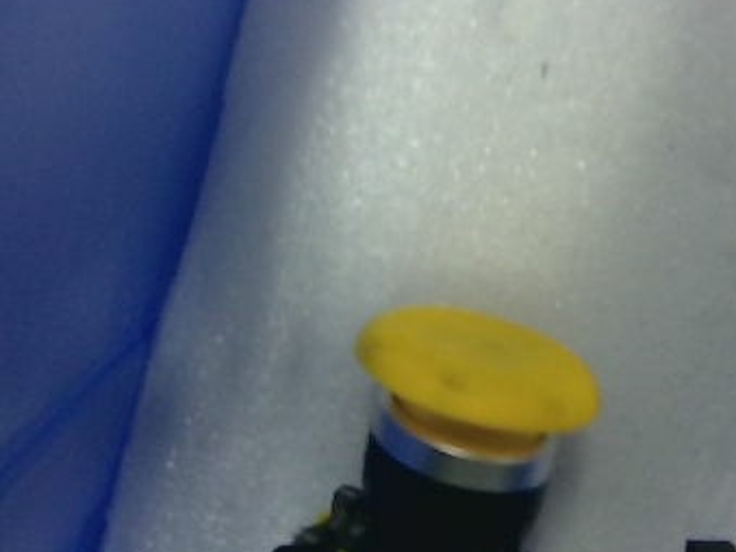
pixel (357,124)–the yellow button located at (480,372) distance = 4.7 cm
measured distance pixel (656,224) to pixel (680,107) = 2.0 cm
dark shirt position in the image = no dark shirt in this image
